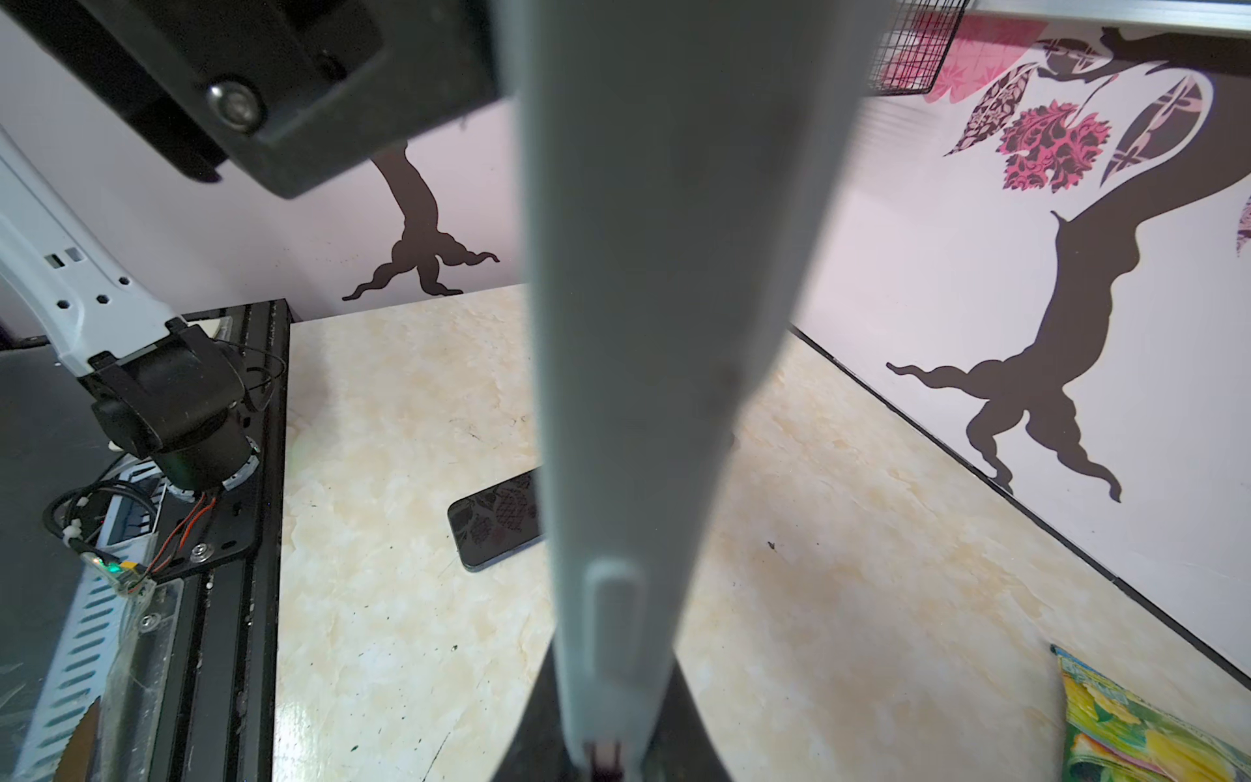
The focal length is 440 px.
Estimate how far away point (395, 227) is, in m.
0.677
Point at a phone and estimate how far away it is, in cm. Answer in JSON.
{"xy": [492, 519], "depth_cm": 41.1}
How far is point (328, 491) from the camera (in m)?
0.425
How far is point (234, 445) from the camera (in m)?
0.400
